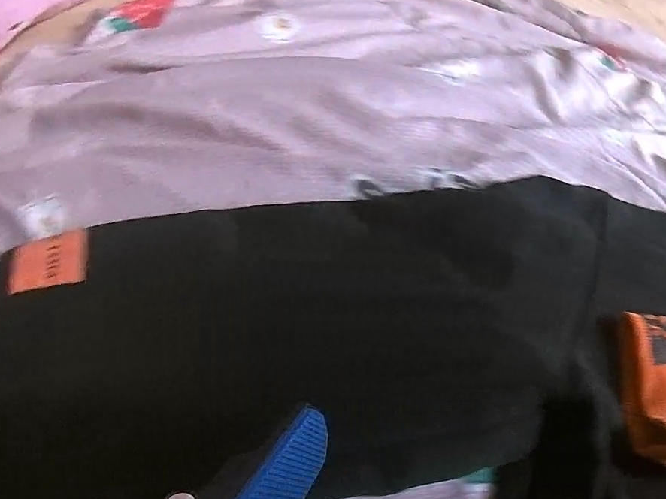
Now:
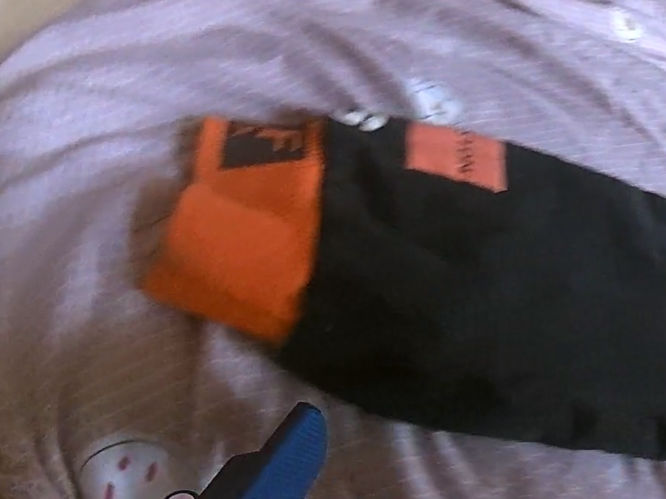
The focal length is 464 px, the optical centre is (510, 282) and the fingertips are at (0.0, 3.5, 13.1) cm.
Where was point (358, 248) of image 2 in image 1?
out of view
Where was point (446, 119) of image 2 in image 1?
[53, 229]
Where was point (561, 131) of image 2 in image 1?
[151, 186]
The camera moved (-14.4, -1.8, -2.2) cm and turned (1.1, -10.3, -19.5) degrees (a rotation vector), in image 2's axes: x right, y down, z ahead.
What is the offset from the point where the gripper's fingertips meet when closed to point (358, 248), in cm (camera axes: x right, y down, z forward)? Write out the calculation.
Same point in image 1: out of view, so can't triangulate
Depth ≈ 14.3 cm
Right of the camera ≈ -4.9 cm
Down from the camera ≈ -1.1 cm
Offset = (right, down, depth) − fingertips = (-4.9, -1.1, 14.3) − (0.0, 3.5, 13.1) = (-4.9, -4.6, 1.2) cm
Between the fingers? no
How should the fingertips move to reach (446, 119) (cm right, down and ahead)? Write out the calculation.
Same point in image 1: (53, 229)
Lens distortion: too large to triangulate
Depth ≈ 19.4 cm
Right of the camera ≈ -2.9 cm
Down from the camera ≈ -7.2 cm
Offset = (right, down, depth) − fingertips = (-2.9, -7.2, 19.4) − (0.0, 3.5, 13.1) = (-2.9, -10.7, 6.3) cm
Between the fingers? no
